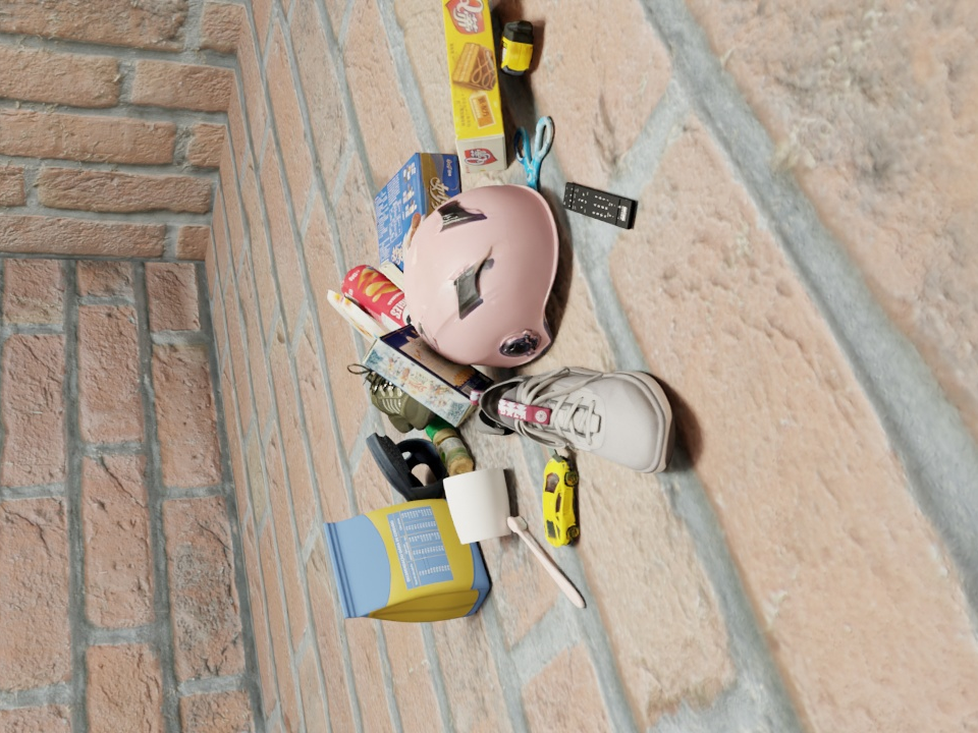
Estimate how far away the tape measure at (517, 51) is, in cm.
115.8
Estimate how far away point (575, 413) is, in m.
0.92
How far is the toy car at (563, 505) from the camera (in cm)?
109.1
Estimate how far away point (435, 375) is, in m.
1.18
